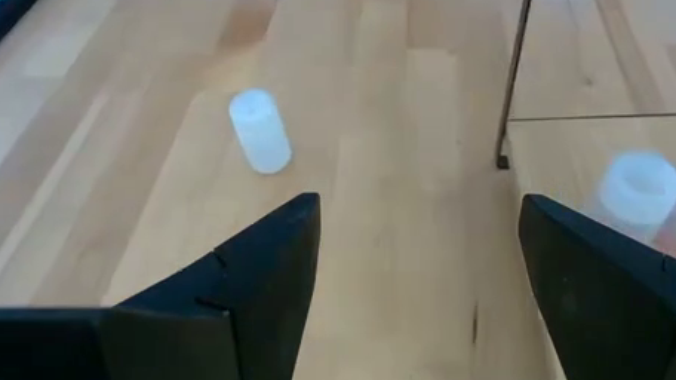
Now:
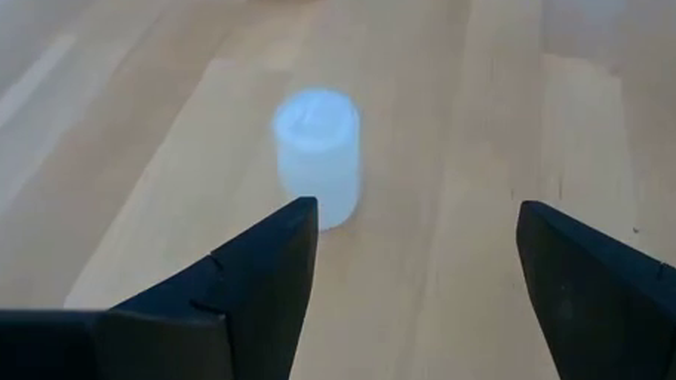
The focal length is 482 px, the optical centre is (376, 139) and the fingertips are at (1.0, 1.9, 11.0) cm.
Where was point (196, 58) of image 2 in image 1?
[185, 93]
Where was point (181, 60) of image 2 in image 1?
[176, 96]
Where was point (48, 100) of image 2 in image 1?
[97, 135]
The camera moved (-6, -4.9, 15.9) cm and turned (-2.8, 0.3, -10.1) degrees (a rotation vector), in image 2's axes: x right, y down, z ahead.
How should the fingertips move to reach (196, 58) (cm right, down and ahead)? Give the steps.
Match in image 1: (185, 93)
Lens distortion: small, but the parallax is too slight for a reliable depth
Depth by eye ≈ 27.9 cm
Right of the camera = (x - centre x) · depth / focal length = (196 - 376) · 27.9 / 482 = -10.4 cm
Down from the camera = (y - centre y) · depth / focal length = (58 - 139) · 27.9 / 482 = -4.7 cm
Offset = (right, down, depth) - fingertips = (-10.4, -4.7, 27.9) - (1.0, 1.9, 11.0) = (-11.4, -6.6, 16.9) cm
If I closed now, would that point be between the fingertips? no
